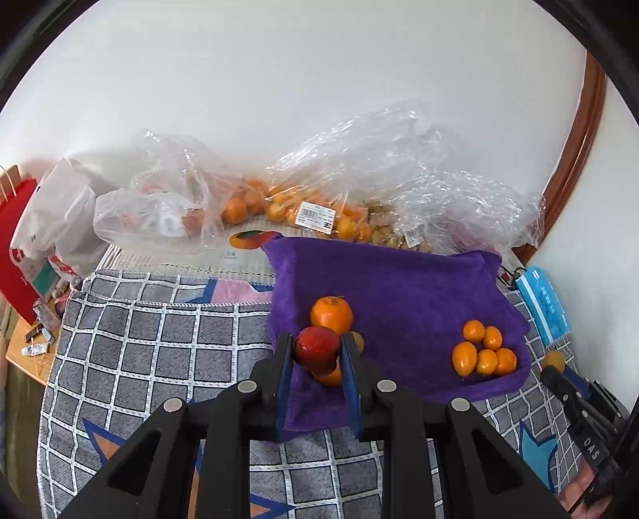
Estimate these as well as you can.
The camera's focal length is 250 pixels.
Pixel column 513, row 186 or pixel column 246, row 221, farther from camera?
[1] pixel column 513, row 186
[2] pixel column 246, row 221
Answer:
1
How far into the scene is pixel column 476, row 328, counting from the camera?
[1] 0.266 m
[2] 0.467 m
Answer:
1
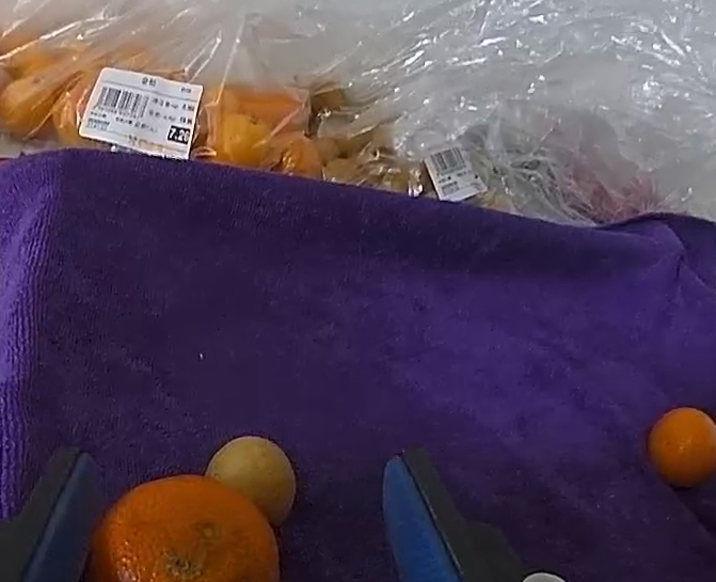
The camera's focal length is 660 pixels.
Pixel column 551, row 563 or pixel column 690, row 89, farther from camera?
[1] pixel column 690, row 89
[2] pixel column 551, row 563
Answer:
1
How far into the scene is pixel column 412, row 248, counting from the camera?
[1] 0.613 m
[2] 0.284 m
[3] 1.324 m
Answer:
2
